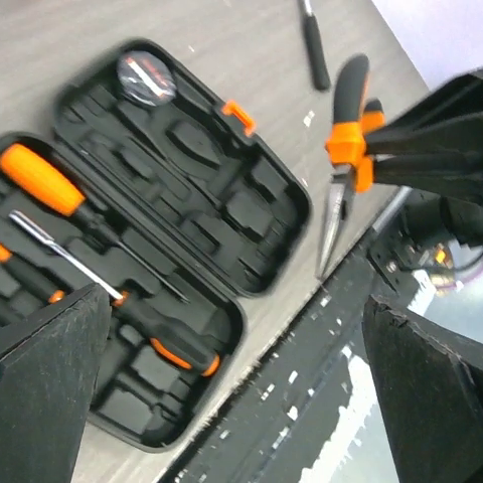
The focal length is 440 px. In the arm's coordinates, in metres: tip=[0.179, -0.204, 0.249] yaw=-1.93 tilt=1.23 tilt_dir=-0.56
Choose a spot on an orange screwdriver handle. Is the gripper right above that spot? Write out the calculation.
Orange screwdriver handle: pixel (22, 165)
Where the gripper would land: (87, 344)
Gap right in the picture ≈ -0.067 m
Gap up in the picture ≈ 0.125 m
Picture right, in the arm's axes = (cos(yaw), sin(yaw)) = (cos(-1.93), sin(-1.93)) = (-0.352, -0.936)
Picture up, in the arm's axes = (-sin(yaw), cos(yaw)) = (0.936, -0.352)
Move = gap right · picture right + gap up · picture up = -0.067 · (-0.352, -0.936) + 0.125 · (0.936, -0.352) = (0.141, 0.019) m
Target = tip + move = (0.179, -0.204) + (0.141, 0.019) = (0.320, -0.185) m
Length of the move = √(0.141² + 0.019²) = 0.142 m
Lined up (within 0.02 m)? 0.142 ≥ 0.02, so no
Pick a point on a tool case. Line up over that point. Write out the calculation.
Tool case: pixel (185, 183)
Where the gripper would land: (87, 344)
Gap right in the picture ≈ 0.072 m
Gap up in the picture ≈ 0.152 m
Picture right, in the arm's axes = (cos(yaw), sin(yaw)) = (cos(-1.93), sin(-1.93)) = (-0.352, -0.936)
Picture up, in the arm's axes = (-sin(yaw), cos(yaw)) = (0.936, -0.352)
Move = gap right · picture right + gap up · picture up = 0.072 · (-0.352, -0.936) + 0.152 · (0.936, -0.352) = (0.117, -0.121) m
Target = tip + move = (0.179, -0.204) + (0.117, -0.121) = (0.296, -0.325) m
Length of the move = √(0.117² + (-0.121)²) = 0.168 m
Lined up before the move (within 0.02 m)? 0.168 ≥ 0.02, so no
